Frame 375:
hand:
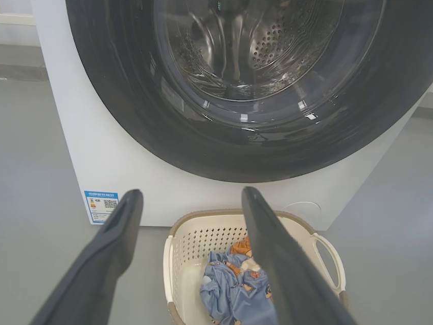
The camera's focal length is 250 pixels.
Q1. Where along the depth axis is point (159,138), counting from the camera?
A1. It's about 15.1 inches away.

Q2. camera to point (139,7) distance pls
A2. That's 11.2 inches.

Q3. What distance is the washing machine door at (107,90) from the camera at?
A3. Around 12.8 inches.

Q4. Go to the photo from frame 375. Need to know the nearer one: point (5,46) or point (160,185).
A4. Should be point (160,185).

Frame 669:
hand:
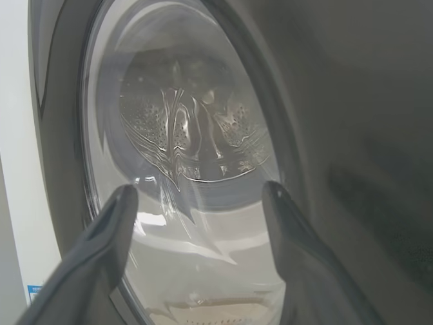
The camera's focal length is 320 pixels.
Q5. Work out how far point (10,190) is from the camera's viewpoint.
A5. 17.9 inches.

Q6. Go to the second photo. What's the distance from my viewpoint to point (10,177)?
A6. 17.5 inches, roughly.

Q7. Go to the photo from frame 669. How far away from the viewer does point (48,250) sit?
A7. Depth: 20.4 inches.

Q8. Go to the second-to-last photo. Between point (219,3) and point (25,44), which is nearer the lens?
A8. It looks like point (219,3) is nearer.

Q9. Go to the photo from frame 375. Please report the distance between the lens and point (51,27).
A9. Roughly 11.4 inches from the viewpoint.

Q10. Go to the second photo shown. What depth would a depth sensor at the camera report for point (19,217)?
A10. 19.0 inches or so.

